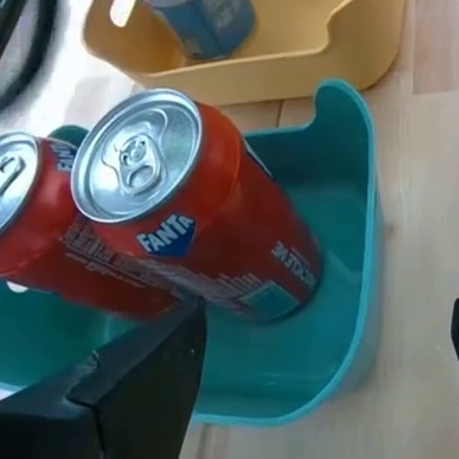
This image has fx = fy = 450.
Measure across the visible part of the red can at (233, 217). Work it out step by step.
Real size ≈ 12.4 cm
Endpoints: (86, 136), (320, 265)
Size in the image = √((320 - 86)² + (265 - 136)²) = 267 px
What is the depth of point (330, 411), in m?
0.22
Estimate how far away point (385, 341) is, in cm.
22.3
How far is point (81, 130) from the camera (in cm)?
25.8
